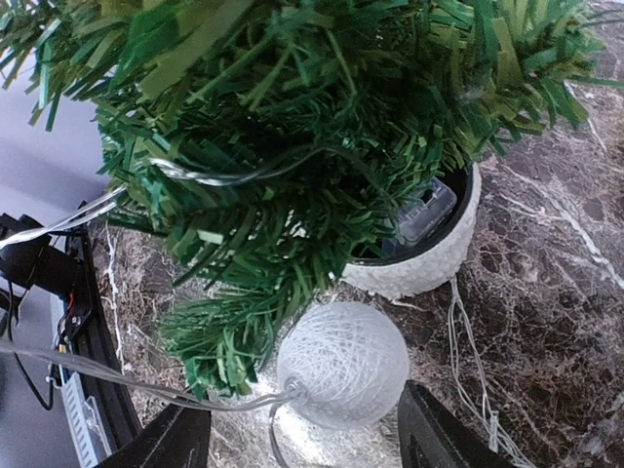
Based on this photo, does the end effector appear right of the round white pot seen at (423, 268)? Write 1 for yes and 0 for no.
0
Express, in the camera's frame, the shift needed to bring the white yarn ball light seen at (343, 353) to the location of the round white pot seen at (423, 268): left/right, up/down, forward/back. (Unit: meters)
0.042 meters right, 0.027 meters up and 0.035 meters forward
